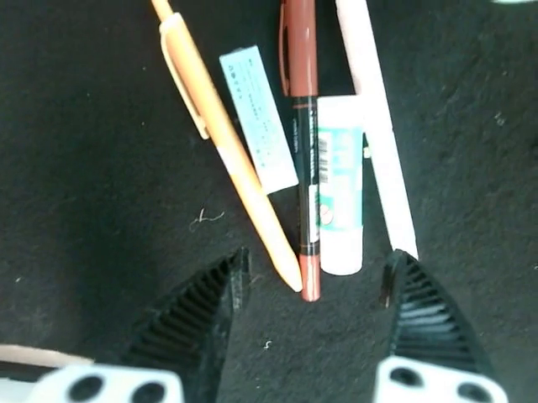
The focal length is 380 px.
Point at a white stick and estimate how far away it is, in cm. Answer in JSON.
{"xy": [378, 127], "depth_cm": 18.3}
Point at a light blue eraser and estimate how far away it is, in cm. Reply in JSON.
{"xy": [258, 117], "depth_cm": 17.5}
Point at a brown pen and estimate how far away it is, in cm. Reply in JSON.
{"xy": [301, 127], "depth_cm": 17.3}
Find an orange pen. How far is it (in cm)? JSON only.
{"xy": [223, 133], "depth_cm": 16.8}
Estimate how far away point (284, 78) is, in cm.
17.5
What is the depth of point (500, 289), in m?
0.229
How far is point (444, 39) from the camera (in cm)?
18.4
